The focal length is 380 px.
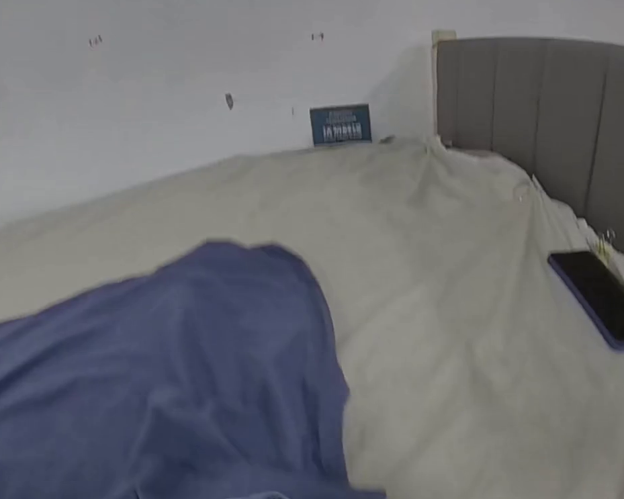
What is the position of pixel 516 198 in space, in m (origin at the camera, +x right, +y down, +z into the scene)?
(0.340, -0.102, 0.595)

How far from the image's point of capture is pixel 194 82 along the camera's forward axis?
1.020 m

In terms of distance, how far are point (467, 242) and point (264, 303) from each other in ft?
0.918

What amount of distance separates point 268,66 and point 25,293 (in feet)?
2.822

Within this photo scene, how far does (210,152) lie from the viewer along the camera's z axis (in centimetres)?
111.1

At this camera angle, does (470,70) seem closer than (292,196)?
No

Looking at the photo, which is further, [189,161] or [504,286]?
[189,161]

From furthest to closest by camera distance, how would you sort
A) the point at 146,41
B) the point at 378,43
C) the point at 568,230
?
the point at 378,43 > the point at 146,41 > the point at 568,230

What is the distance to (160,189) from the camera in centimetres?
90.1

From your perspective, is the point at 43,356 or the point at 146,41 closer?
the point at 43,356

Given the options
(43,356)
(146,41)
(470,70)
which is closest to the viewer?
(43,356)

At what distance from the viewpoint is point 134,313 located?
1.297 ft

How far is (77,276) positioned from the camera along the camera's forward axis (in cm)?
53.1

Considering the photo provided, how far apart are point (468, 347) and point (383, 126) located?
37.72 inches

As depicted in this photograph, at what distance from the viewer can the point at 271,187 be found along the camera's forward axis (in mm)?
770

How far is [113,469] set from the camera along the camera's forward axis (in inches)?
9.21

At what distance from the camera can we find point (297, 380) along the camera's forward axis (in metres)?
0.298

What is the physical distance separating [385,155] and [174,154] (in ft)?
1.996

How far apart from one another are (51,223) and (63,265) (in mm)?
369

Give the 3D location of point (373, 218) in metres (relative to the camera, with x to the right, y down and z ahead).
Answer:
(0.092, -0.048, 0.571)

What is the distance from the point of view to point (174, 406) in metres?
0.279

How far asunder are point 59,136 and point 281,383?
1123 mm

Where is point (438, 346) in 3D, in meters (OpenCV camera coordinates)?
(0.117, 0.084, 0.330)
